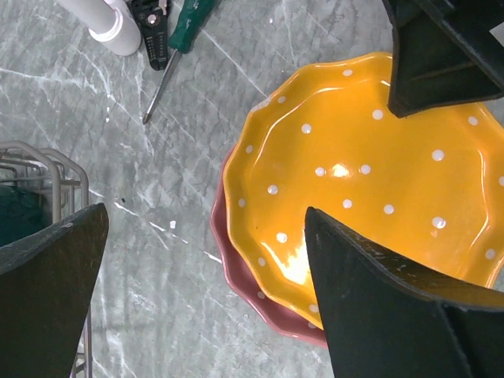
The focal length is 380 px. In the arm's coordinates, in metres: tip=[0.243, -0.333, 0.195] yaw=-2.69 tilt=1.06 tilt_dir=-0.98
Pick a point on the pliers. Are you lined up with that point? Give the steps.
Pliers: at (151, 3)
Going straight down, the gripper lands at: (260, 221)
Error right in the image: about -0.105 m
Error up in the image: about 0.209 m
Image right, in the arm's axes = (cos(yaw), sin(yaw)) = (cos(-2.69), sin(-2.69)) = (-0.900, -0.436)
Image up, in the arm's axes = (-sin(yaw), cos(yaw)) = (0.436, -0.900)
Move = error right * image right + error up * image up = -0.105 * (-0.900, -0.436) + 0.209 * (0.436, -0.900) = (0.186, -0.142) m
Goal = tip + move = (0.243, -0.333) + (0.186, -0.142) = (0.429, -0.475) m
Distance to move = sqrt(0.186^2 + (-0.142)^2) = 0.234 m
Lined up (within 0.02 m)? 0.234 >= 0.02, so no
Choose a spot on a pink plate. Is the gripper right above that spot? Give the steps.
Pink plate: at (282, 319)
Going straight down, the gripper lands at: (260, 221)
Error right in the image: about 0.014 m
Error up in the image: about -0.074 m
Image right, in the arm's axes = (cos(yaw), sin(yaw)) = (cos(-2.69), sin(-2.69)) = (-0.900, -0.436)
Image up, in the arm's axes = (-sin(yaw), cos(yaw)) = (0.436, -0.900)
Move = error right * image right + error up * image up = 0.014 * (-0.900, -0.436) + (-0.074) * (0.436, -0.900) = (-0.045, 0.060) m
Goal = tip + move = (0.243, -0.333) + (-0.045, 0.060) = (0.198, -0.273) m
Distance to move = sqrt((-0.045)^2 + 0.060^2) = 0.075 m
Lined up (within 0.02 m)? 0.075 >= 0.02, so no
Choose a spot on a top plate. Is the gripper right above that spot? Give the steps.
Top plate: at (412, 176)
Going straight down, the gripper lands at: (260, 221)
Error right in the image: about 0.111 m
Error up in the image: about 0.033 m
Image right, in the arm's axes = (cos(yaw), sin(yaw)) = (cos(-2.69), sin(-2.69)) = (-0.900, -0.436)
Image up, in the arm's axes = (-sin(yaw), cos(yaw)) = (0.436, -0.900)
Move = error right * image right + error up * image up = 0.111 * (-0.900, -0.436) + 0.033 * (0.436, -0.900) = (-0.086, -0.078) m
Goal = tip + move = (0.243, -0.333) + (-0.086, -0.078) = (0.157, -0.411) m
Distance to move = sqrt((-0.086)^2 + (-0.078)^2) = 0.116 m
Lined up (within 0.02 m)? 0.116 >= 0.02, so no
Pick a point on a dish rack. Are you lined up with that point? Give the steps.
Dish rack: at (2, 163)
Going straight down, the gripper lands at: (260, 221)
Error right in the image: about -0.278 m
Error up in the image: about 0.060 m
Image right, in the arm's axes = (cos(yaw), sin(yaw)) = (cos(-2.69), sin(-2.69)) = (-0.900, -0.436)
Image up, in the arm's axes = (-sin(yaw), cos(yaw)) = (0.436, -0.900)
Move = error right * image right + error up * image up = -0.278 * (-0.900, -0.436) + 0.060 * (0.436, -0.900) = (0.276, 0.067) m
Goal = tip + move = (0.243, -0.333) + (0.276, 0.067) = (0.519, -0.266) m
Distance to move = sqrt(0.276^2 + 0.067^2) = 0.284 m
Lined up (within 0.02 m)? 0.284 >= 0.02, so no
